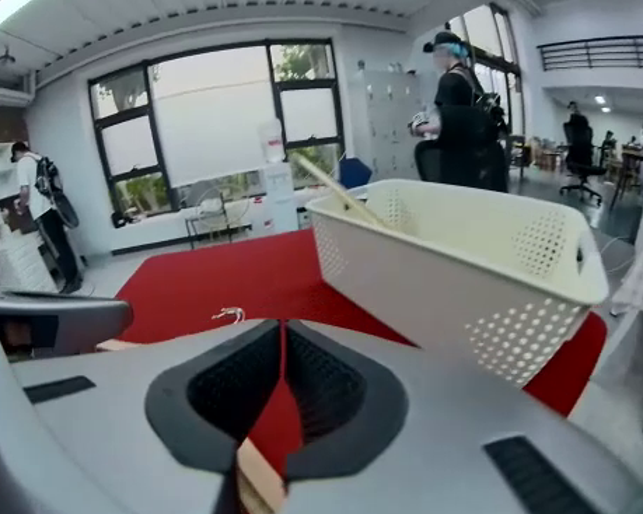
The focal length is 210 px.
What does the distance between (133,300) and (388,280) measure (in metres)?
0.475

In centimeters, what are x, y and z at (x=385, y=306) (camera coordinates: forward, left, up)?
(27.2, -8.1, -6.3)

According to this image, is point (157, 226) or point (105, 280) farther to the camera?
point (157, 226)

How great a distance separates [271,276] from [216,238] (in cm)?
247.8

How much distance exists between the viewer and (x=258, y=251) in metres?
0.516

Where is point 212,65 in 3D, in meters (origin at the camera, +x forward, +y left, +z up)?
(1.838, 1.376, 2.507)

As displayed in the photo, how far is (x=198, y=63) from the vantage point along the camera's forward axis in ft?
5.770

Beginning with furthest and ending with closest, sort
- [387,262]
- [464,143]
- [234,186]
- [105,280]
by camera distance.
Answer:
[234,186] > [105,280] > [464,143] > [387,262]

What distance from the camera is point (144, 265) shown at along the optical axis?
46.3 centimetres

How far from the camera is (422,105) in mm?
2274

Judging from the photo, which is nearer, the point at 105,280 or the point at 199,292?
the point at 199,292

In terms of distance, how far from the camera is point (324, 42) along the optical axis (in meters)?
2.119

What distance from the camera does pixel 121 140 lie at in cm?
182.4

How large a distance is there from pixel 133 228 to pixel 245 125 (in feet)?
7.107

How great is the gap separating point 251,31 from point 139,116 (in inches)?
75.00

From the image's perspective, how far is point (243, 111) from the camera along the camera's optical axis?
89.75 inches

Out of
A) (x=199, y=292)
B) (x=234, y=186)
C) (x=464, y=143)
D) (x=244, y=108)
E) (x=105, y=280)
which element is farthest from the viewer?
(x=234, y=186)

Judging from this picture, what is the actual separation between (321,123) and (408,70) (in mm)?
1500

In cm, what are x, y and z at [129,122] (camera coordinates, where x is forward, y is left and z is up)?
(175.6, 255.5, 172.5)

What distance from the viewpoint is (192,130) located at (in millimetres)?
2165

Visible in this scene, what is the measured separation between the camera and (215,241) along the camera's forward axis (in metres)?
2.499

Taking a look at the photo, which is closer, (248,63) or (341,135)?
(248,63)

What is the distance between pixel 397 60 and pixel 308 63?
4.443 feet
